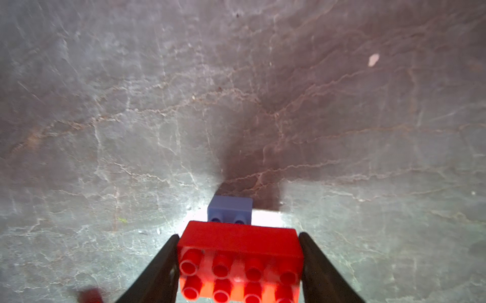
<question>With depth held fixed, what translation aligns the gripper with the studs-up blue brick @ (228, 209)?</question>
<answer>left by 0.009m, up by 0.001m</answer>
<question>Robot self-check: advance 0.04m in gripper direction; still short of the studs-up blue brick @ (228, 209)?
Options: No | Yes</question>
<answer>No</answer>
<question>Please say distance from gripper finger tip until the red lego brick @ (240, 262).</question>
<answer>0.012m</answer>
